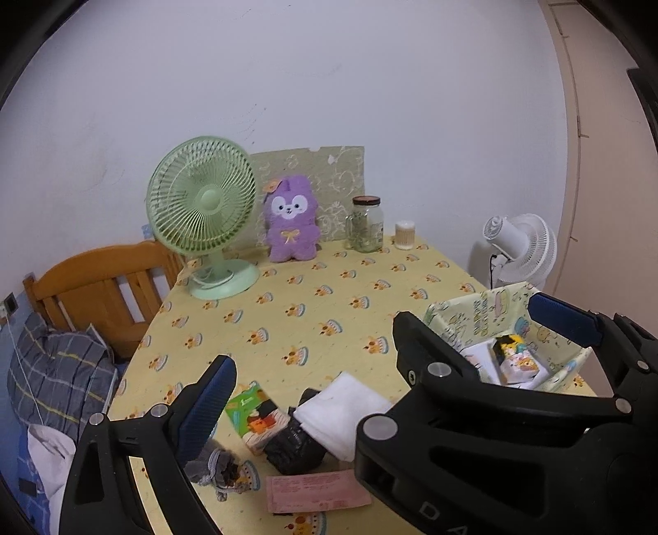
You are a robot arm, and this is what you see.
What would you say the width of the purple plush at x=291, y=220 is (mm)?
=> About 128 millimetres
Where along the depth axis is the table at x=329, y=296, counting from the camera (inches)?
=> About 18.8 inches
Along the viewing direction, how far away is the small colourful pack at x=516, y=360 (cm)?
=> About 25.0 centimetres
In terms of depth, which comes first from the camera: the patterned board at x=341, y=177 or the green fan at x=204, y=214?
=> The green fan
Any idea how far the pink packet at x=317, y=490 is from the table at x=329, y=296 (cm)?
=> About 34.7 centimetres
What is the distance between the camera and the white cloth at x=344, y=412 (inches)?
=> About 8.5 inches
